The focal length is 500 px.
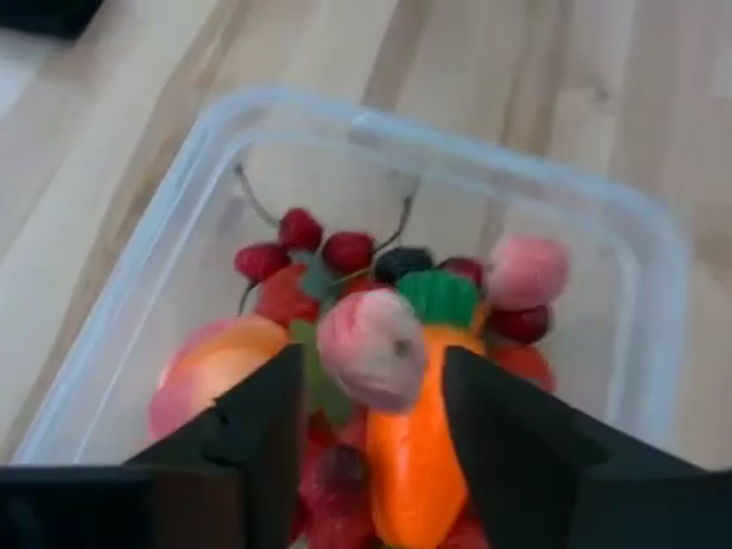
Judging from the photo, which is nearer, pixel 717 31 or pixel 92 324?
pixel 92 324

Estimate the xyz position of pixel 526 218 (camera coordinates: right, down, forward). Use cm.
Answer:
(7.7, -2.7, 24.5)

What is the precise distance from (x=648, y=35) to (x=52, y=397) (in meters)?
0.359

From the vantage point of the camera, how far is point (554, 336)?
0.223 m

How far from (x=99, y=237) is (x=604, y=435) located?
0.230 meters

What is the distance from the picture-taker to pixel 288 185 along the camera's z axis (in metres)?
0.242

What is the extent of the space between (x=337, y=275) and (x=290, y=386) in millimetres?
128

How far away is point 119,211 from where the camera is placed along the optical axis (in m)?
0.233

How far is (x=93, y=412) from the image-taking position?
0.204 metres

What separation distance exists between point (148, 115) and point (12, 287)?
10.7 cm

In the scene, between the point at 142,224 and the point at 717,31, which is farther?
the point at 717,31

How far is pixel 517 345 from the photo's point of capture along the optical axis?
19.7 centimetres

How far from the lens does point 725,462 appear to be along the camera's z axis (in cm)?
20.4

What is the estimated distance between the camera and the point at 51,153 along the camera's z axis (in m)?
0.239

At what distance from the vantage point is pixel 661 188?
0.824ft

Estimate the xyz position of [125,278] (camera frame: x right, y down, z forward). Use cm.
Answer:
(-11.3, 0.2, 22.4)
